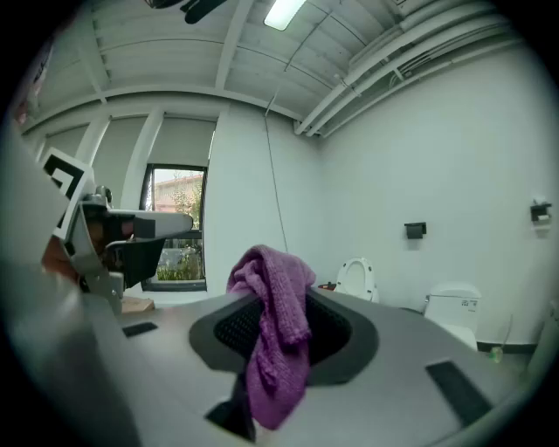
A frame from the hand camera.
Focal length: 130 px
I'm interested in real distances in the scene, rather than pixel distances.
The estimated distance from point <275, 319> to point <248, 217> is 128 cm.
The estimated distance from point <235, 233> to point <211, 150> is 90 cm.
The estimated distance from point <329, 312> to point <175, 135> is 199 cm.
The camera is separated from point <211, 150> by 117 cm.
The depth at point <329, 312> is 7 cm.
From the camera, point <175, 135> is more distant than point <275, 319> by 104 cm.
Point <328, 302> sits 7 cm from the camera.
